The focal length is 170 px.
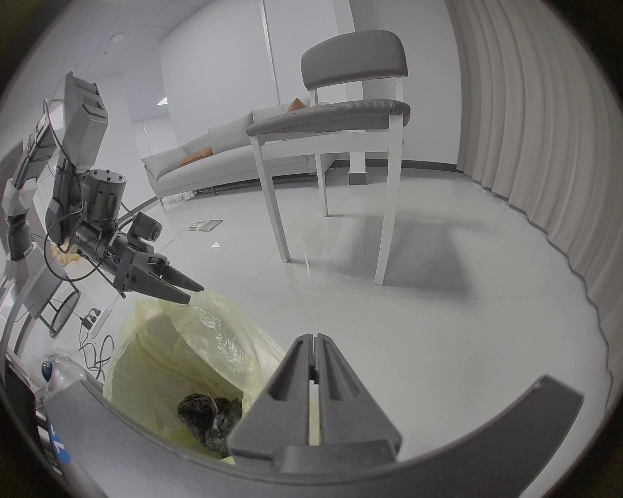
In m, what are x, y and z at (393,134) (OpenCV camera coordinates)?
(0.147, -0.204, 0.244)

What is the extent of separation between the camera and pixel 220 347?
0.11 metres

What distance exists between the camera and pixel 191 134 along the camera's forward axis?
6.225 ft

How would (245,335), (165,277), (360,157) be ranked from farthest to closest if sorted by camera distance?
(360,157) > (165,277) > (245,335)

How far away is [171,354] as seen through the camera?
15.8 centimetres

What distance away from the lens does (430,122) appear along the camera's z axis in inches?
49.38

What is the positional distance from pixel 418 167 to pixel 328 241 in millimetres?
1739

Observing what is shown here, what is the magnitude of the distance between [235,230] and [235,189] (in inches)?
41.54

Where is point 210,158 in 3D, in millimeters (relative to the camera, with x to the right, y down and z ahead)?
(-1011, -921, 1406)

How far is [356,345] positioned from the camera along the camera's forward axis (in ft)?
1.11

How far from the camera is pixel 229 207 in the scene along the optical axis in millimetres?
1204

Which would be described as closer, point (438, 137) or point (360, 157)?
point (360, 157)

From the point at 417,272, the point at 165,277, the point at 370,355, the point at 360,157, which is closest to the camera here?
the point at 165,277

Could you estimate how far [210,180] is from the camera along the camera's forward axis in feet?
4.83

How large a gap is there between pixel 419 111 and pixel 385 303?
6.525 ft

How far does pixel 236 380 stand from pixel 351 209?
2.926 ft

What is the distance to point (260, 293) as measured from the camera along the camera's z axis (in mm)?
499

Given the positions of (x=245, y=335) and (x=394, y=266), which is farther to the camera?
(x=394, y=266)

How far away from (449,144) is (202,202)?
8.950 ft

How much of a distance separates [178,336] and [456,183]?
1863mm

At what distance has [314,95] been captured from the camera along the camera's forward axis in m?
0.53

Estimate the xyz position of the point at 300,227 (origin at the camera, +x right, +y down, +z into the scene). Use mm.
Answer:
(-50, -104, 794)
